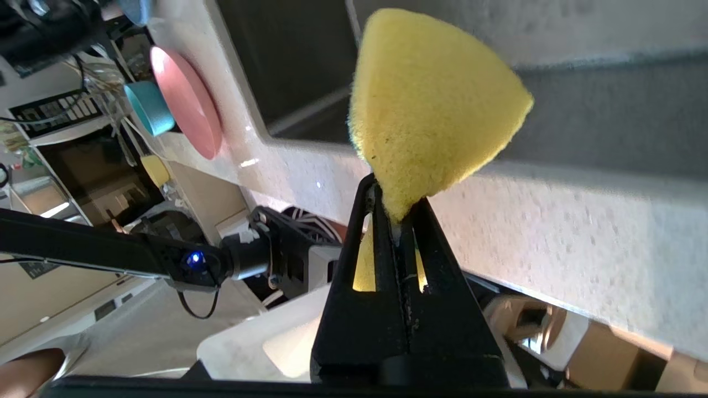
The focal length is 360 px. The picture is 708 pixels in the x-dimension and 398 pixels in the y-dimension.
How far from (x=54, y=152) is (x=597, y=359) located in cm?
201.6

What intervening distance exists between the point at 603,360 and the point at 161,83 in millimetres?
1508

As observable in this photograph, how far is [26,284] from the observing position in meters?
3.479

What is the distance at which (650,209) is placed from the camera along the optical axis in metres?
0.184

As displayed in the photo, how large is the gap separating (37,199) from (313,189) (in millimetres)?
1340

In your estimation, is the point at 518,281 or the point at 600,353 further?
the point at 600,353

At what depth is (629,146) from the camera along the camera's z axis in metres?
0.222

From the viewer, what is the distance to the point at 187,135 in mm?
725

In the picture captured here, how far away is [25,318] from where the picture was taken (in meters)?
3.502

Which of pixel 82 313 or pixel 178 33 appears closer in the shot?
pixel 178 33

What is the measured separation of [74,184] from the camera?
132.5 centimetres

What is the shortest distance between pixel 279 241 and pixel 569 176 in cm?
56.9

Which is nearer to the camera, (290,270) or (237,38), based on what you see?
(237,38)

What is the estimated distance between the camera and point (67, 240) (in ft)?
1.617

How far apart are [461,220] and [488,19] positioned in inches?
10.26

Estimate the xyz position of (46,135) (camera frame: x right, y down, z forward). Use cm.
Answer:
(-106.0, -22.5, 121.7)

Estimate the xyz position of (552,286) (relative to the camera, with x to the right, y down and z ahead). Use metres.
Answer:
(0.143, 0.062, 0.256)

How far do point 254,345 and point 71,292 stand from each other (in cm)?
450.1

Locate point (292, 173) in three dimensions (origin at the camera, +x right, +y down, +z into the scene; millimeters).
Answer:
(-86, -38, 499)

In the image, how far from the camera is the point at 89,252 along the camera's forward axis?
50.9 centimetres

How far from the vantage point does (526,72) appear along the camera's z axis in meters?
0.404

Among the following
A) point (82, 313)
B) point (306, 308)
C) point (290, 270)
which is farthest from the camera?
point (82, 313)

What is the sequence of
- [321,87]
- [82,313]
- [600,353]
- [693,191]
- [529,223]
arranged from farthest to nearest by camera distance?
[82,313]
[600,353]
[321,87]
[529,223]
[693,191]
